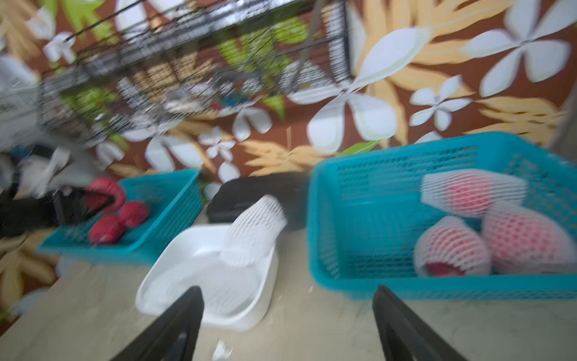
Query: Distance of the far-centre white tub seen at x=201, y=239 from the gripper fingertips?
Result: 41.6 cm
Query: What's the along-axis gap between the gripper tips and the black case seen at x=239, y=193?
Result: 36.8 cm
Query: How far do the fingertips need to slide left or right to match up with the black case seen at x=239, y=193?
Result: 12.1 cm to the left
